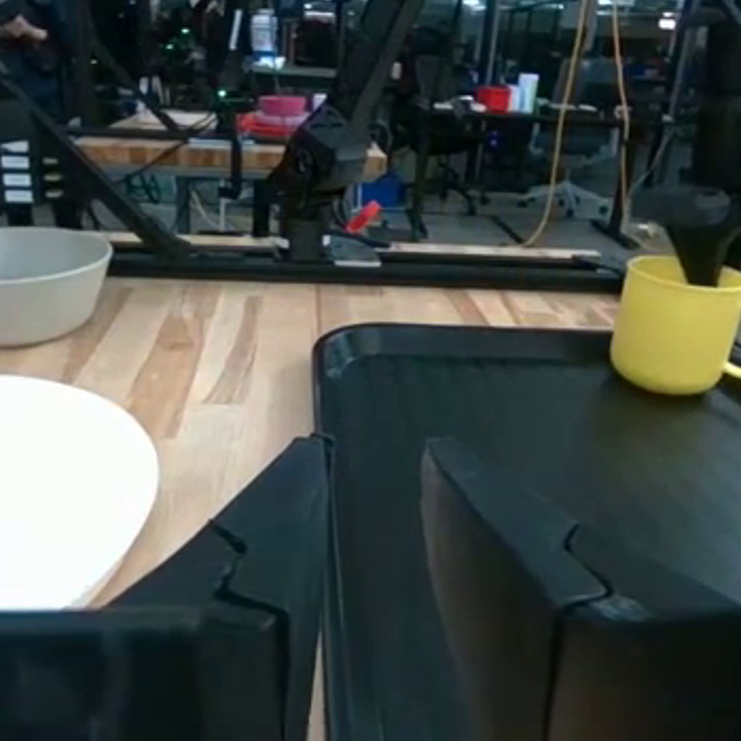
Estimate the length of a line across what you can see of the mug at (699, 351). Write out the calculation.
Actual span ≈ 8.1 cm
Edge pixels: (690, 395), (713, 289)
Apparent span = √((713 − 690)² + (395 − 289)²) = 108 px
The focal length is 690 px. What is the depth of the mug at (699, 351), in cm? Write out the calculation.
Distance from the camera = focal length × actual span ÷ apparent span = 690 × 8.1 ÷ 108 = 51.8 cm
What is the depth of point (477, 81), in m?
3.734
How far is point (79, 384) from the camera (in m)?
0.503
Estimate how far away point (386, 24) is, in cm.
62.7
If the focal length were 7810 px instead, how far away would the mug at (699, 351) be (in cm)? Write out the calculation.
Distance from the camera = focal length × actual span ÷ apparent span = 7810 × 8.1 ÷ 108 = 585.8 cm
